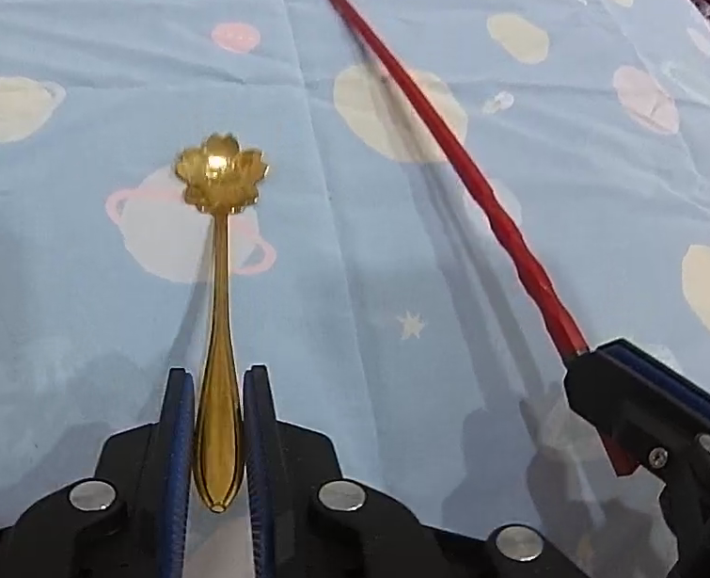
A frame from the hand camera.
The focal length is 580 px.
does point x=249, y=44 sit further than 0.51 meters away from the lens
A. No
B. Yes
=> A
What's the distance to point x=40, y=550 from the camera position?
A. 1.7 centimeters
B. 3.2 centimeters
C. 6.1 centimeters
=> C
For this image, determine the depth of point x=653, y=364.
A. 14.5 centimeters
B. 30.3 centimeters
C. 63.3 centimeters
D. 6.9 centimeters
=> A
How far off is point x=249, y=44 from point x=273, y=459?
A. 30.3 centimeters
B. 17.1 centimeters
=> B
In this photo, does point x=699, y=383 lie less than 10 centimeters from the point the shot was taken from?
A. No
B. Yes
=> A
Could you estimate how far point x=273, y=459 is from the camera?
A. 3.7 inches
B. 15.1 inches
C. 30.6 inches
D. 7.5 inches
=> A
